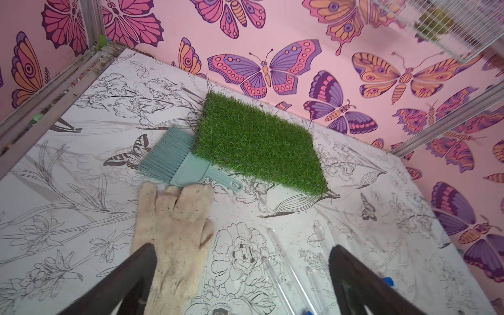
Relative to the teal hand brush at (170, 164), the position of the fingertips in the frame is lower.
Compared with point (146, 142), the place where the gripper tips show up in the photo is lower.
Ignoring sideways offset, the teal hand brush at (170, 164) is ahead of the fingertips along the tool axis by 231 mm.
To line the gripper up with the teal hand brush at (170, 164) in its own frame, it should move 139 mm left and 81 mm down.
